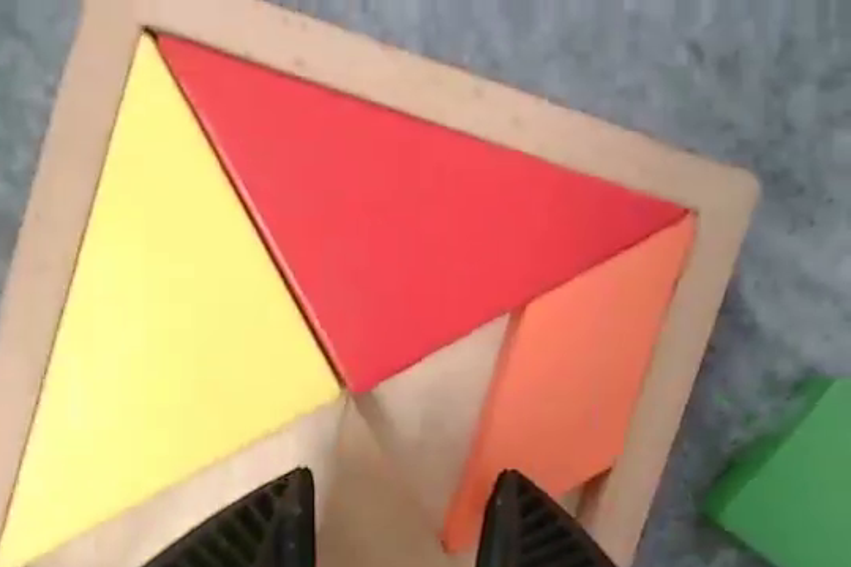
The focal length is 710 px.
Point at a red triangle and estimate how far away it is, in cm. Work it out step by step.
Pixel: (393, 207)
Endpoints: (341, 368), (423, 120)
Size in pixels = √((423 − 341)² + (368 − 120)²) = 261 px
Physical size ≈ 4.6 cm
Distance from the camera = focal length × physical size / size in pixels = 710 × 4.6 / 261 = 12.5 cm
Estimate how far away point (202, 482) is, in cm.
13.4
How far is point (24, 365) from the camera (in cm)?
12.5
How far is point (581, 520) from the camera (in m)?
0.140
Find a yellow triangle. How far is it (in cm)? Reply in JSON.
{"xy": [158, 316], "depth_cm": 12.6}
